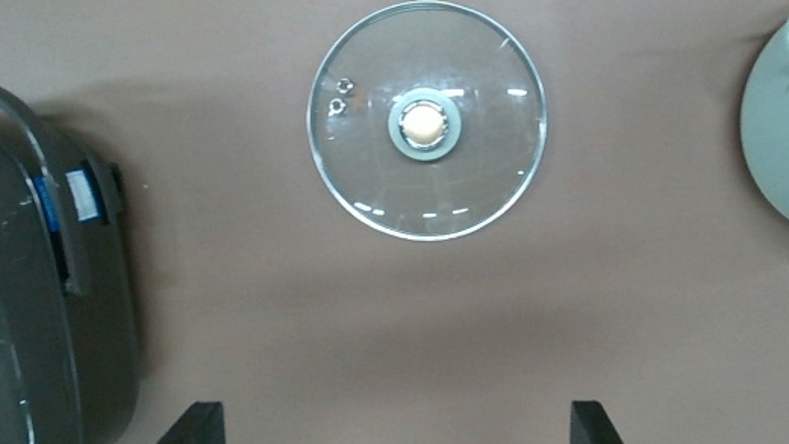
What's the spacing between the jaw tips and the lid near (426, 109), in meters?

0.413 meters

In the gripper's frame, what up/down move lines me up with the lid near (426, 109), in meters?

up: 0.106 meters

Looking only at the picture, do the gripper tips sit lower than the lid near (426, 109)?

yes

